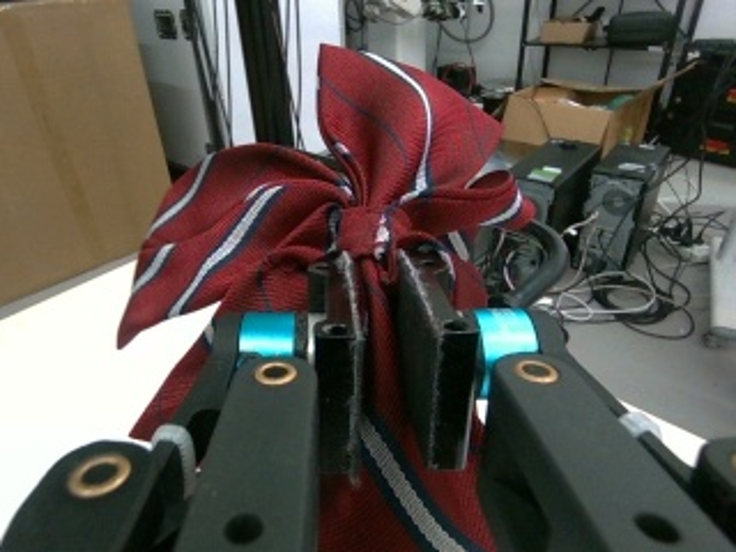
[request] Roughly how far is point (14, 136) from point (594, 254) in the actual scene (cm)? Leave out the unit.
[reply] 187.4
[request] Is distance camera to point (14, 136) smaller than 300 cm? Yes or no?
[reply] yes
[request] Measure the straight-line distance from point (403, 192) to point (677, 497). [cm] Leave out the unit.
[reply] 10.0
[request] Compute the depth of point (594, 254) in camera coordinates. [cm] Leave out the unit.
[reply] 161.7
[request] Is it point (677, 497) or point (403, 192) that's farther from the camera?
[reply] point (403, 192)
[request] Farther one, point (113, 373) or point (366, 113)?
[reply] point (113, 373)
